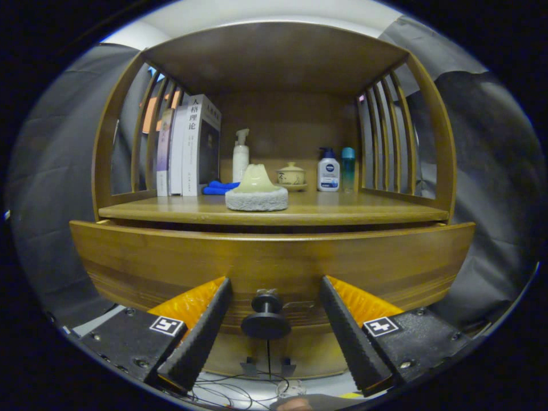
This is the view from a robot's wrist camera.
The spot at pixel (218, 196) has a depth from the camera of 33.4 centimeters.
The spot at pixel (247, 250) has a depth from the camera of 13.8 centimeters.
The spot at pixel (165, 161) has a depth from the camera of 34.3 centimeters.
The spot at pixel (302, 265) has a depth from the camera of 14.0 centimeters.
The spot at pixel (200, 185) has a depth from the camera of 36.9 centimeters.
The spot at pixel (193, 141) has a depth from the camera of 34.0 centimeters.
